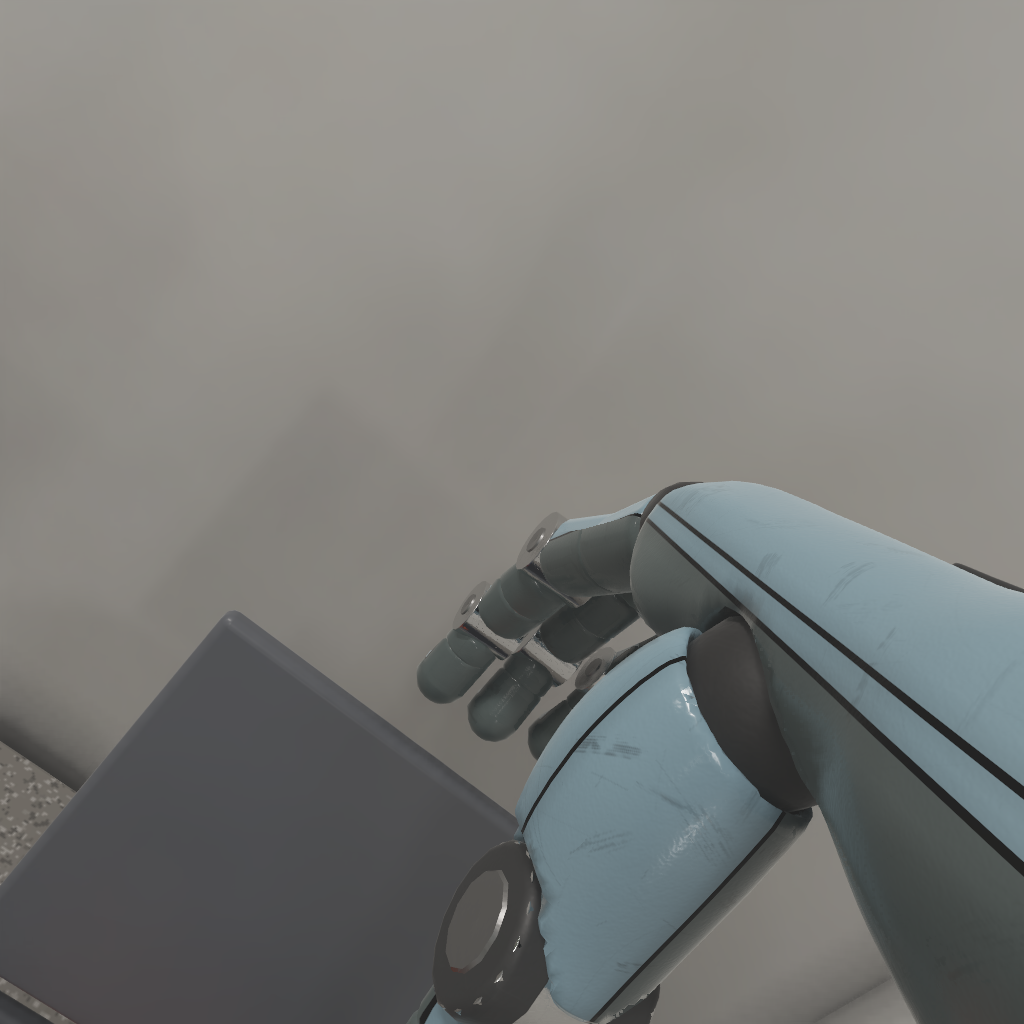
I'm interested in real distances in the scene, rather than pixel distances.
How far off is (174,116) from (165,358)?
3.62 inches

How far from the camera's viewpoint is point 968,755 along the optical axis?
0.217 feet

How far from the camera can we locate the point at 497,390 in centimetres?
34.6

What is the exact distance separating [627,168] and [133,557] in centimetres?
27.1

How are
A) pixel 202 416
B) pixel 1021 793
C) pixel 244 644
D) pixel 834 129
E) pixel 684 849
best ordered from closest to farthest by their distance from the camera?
pixel 1021 793
pixel 684 849
pixel 244 644
pixel 834 129
pixel 202 416

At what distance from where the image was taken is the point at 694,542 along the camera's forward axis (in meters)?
0.129

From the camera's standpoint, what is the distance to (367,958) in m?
0.252

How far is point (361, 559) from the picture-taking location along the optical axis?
385mm

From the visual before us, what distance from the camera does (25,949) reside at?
0.827ft

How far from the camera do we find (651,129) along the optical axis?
0.992ft

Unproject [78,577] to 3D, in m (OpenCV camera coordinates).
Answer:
(-0.202, 0.030, 0.406)

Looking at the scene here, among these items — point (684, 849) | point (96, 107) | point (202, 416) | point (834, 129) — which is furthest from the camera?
point (202, 416)

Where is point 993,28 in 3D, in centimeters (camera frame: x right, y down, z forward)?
(15.4, -15.4, 27.9)

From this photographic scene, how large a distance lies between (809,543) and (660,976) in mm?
57

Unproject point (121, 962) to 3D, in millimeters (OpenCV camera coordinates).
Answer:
(-113, 131, 253)

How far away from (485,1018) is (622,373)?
0.857 ft

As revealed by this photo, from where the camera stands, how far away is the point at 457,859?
0.243m

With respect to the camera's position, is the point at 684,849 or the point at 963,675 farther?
the point at 684,849

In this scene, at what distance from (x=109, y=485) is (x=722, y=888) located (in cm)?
35.1

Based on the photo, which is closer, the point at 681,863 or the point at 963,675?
the point at 963,675

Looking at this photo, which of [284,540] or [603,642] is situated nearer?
[603,642]

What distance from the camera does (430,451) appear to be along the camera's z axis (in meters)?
0.360

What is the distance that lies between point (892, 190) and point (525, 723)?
0.267m
